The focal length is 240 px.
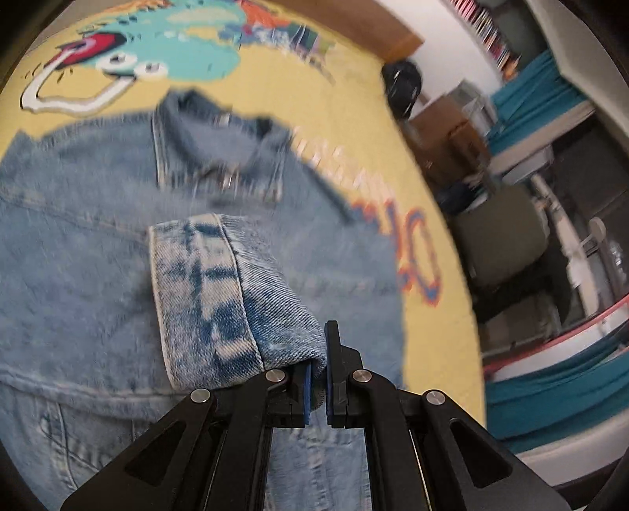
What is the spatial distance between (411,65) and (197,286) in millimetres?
1766

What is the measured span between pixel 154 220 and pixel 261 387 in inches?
7.40

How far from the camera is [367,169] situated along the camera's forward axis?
49.4 cm

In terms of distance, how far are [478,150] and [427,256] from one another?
1440mm

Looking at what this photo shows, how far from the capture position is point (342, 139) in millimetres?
490

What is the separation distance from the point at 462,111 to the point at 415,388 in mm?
1723

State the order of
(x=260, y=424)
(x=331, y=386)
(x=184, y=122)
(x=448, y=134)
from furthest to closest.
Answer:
(x=448, y=134) → (x=184, y=122) → (x=331, y=386) → (x=260, y=424)

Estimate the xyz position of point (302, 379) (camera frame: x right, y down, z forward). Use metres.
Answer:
(-0.005, 0.041, 0.079)

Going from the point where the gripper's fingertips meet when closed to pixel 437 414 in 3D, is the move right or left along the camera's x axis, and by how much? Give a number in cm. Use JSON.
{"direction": "right", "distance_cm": 3.5}

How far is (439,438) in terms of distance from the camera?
0.04m

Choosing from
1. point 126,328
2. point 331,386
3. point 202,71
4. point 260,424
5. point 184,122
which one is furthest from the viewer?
point 202,71

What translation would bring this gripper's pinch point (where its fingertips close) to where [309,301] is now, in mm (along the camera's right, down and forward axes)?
(-5, 5, 122)

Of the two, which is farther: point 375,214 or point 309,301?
point 375,214

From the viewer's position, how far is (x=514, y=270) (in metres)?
0.76

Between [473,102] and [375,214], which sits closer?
[375,214]

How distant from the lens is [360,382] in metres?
0.07

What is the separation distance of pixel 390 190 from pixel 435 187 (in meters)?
1.48

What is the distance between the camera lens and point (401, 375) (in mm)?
284

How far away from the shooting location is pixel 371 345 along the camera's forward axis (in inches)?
10.94

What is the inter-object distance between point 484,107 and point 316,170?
1689 millimetres

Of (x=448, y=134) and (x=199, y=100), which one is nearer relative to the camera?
(x=199, y=100)

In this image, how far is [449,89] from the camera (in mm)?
1288

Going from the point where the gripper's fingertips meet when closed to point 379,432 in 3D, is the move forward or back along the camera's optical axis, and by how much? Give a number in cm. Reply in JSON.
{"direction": "back", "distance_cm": 8.1}

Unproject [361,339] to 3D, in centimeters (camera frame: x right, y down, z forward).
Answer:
(5.4, 9.0, 27.2)

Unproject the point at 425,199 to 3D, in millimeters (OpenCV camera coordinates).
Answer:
(331, -192, 660)

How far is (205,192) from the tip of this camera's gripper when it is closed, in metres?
0.18

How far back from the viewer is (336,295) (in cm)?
27.7
